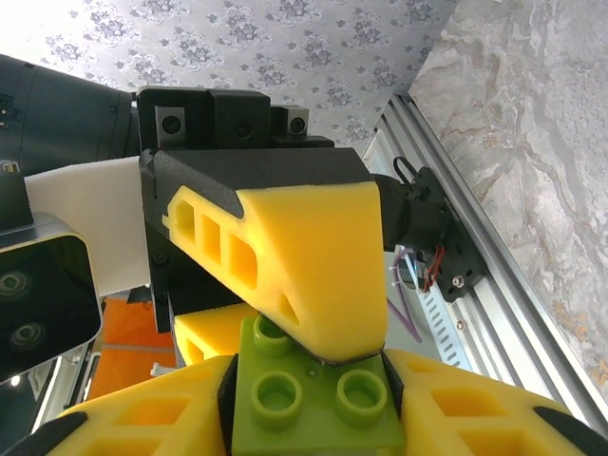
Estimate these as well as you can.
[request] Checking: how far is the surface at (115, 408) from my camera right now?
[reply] 6.5 centimeters
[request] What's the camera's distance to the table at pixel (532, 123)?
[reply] 38.6 centimeters
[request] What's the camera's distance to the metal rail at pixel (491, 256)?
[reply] 40.9 centimeters
